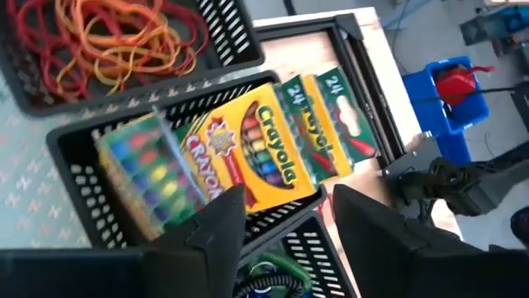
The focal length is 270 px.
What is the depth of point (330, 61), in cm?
53.7
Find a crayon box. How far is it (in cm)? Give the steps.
Location: (240, 147)
Endpoints: (222, 105), (271, 206)
Size in the image = √((271 − 222)² + (206 − 105)²) = 112 px
Real size ≈ 7.1 cm
Distance = focal length × real size ÷ size in the image = 270 × 7.1 ÷ 112 = 17.1 cm
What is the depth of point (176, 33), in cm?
23.3
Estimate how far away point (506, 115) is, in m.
2.80
